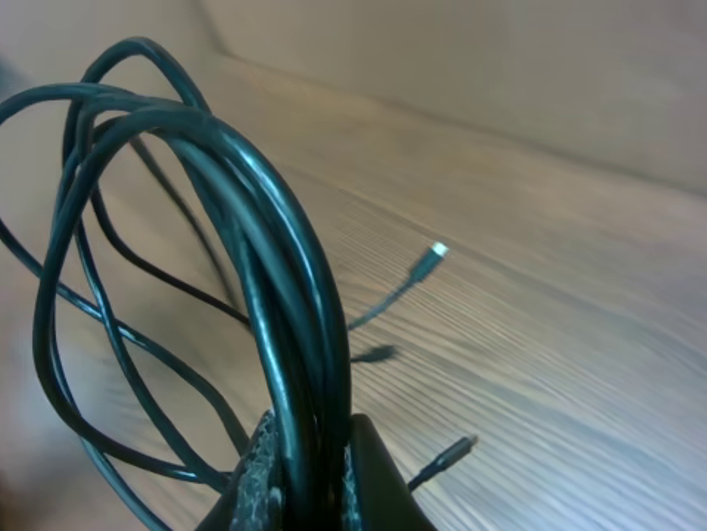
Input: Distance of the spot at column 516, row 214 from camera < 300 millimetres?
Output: no
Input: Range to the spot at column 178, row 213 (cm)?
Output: 75.2 centimetres
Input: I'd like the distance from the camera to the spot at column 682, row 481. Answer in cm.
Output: 36.4 centimetres
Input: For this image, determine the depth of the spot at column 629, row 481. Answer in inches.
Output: 14.8 inches
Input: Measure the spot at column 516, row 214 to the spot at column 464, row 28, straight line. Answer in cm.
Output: 21.3 centimetres
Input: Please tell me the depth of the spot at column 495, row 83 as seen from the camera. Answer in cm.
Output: 55.9 centimetres
